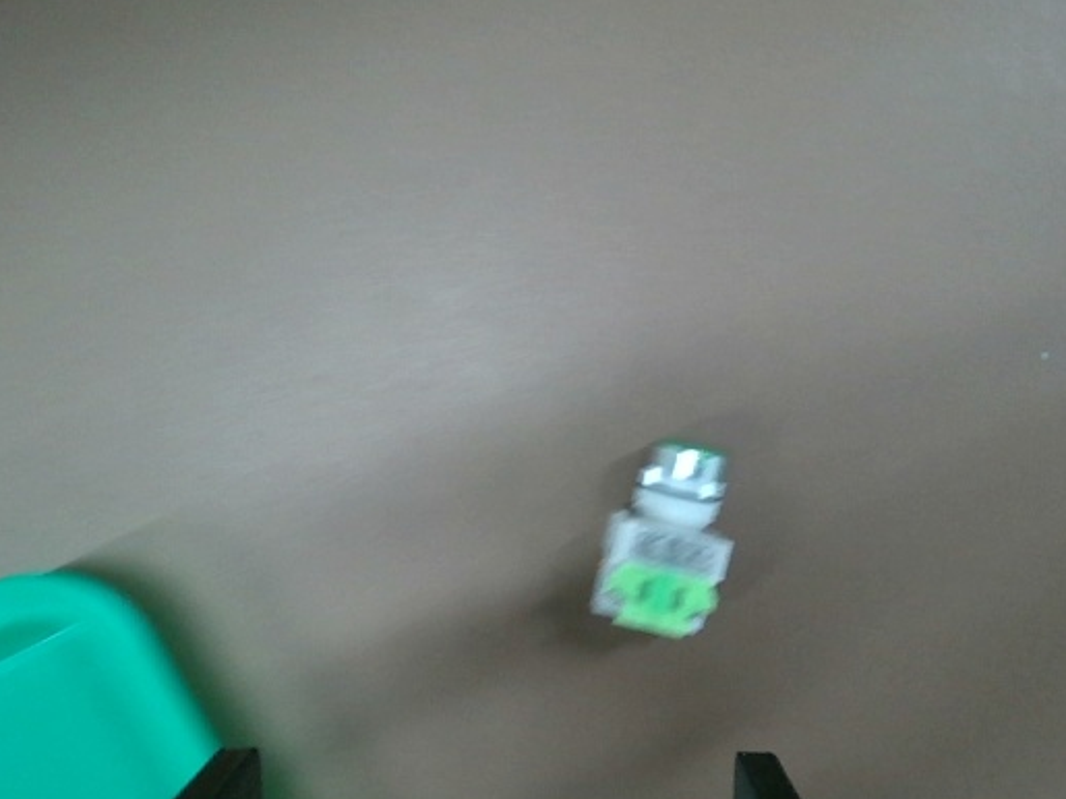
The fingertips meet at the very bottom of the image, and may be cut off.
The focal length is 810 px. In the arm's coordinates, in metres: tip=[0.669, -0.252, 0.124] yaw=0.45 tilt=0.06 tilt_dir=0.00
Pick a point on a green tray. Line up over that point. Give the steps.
Green tray: pixel (44, 727)
Where the gripper would land: (505, 599)
Error right in the image ≈ -0.166 m
Error up in the image ≈ -0.041 m
Image right, in the arm's axes = (cos(yaw), sin(yaw)) = (cos(0.45), sin(0.45)) = (0.900, 0.435)
Image up, in the arm's axes = (-sin(yaw), cos(yaw)) = (-0.435, 0.900)
Move = error right × image right + error up × image up = -0.166 × (0.900, 0.435) + (-0.041) × (-0.435, 0.900) = (-0.132, -0.109) m
Target = tip + move = (0.669, -0.252) + (-0.132, -0.109) = (0.537, -0.361) m
Length of the move = √((-0.132)² + (-0.109)²) = 0.171 m
Lined up before the move (within 0.02 m)? 0.171 ≥ 0.02, so no
